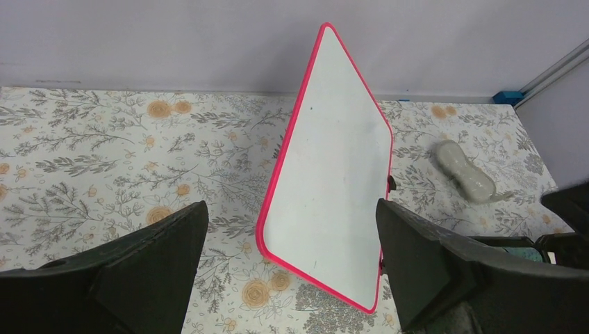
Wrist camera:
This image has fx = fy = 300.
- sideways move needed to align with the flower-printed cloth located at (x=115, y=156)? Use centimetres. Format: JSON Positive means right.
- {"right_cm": -28.7}
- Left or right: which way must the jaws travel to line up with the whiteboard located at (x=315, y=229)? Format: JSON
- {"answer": "right"}
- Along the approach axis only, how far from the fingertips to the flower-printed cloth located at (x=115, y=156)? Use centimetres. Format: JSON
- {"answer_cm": 24.0}
